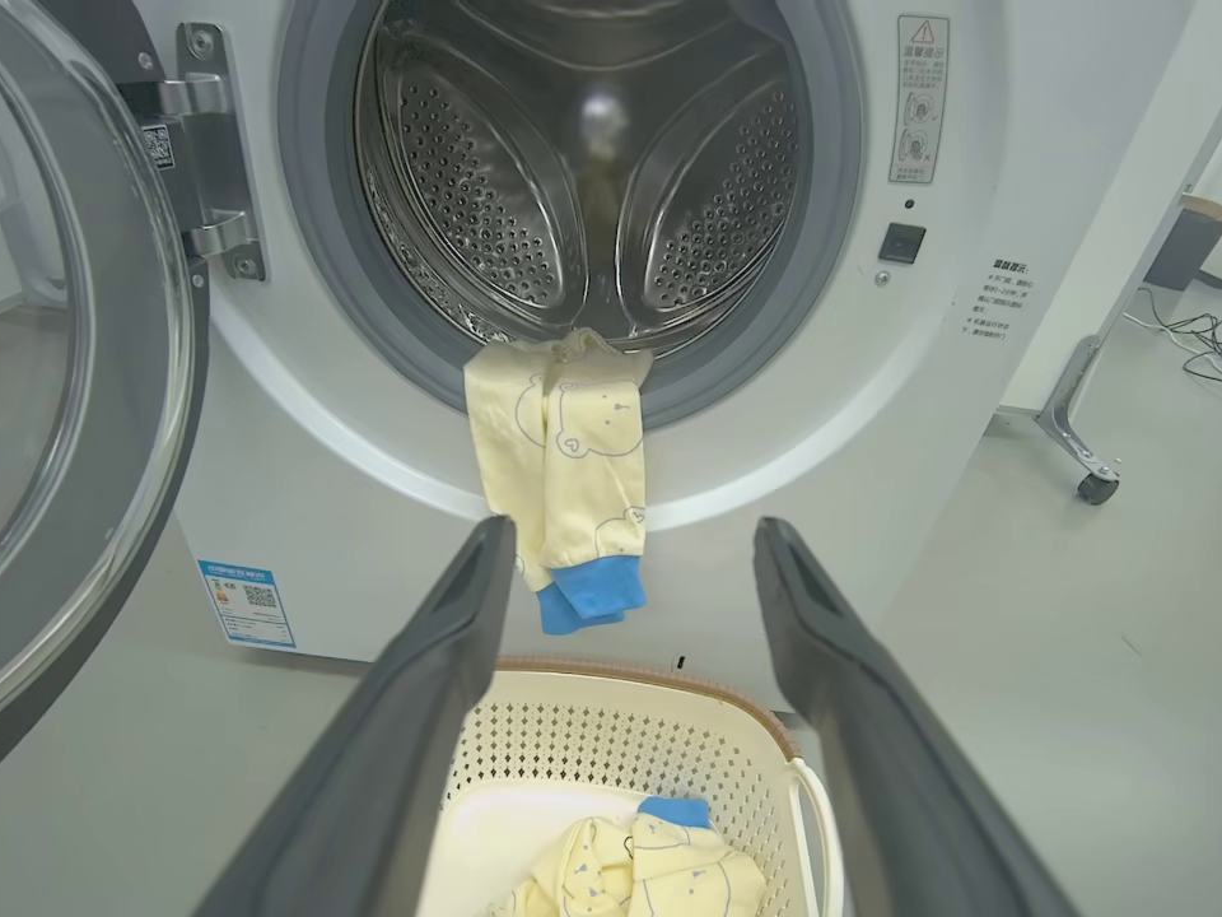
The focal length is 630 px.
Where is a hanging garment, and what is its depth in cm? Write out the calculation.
Location: (569, 447)
Opposite edges: (484, 493), (646, 471)
Size in the image = sqrt((646 - 484)**2 + (493 - 471)**2) = 163 px
Actual size ~ 11.9 cm
Distance = focal length * actual size / size in the image = 630 * 11.9 / 163 = 46.0 cm
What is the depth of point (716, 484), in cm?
48.0
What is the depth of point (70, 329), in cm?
28.1
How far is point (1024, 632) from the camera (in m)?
0.793
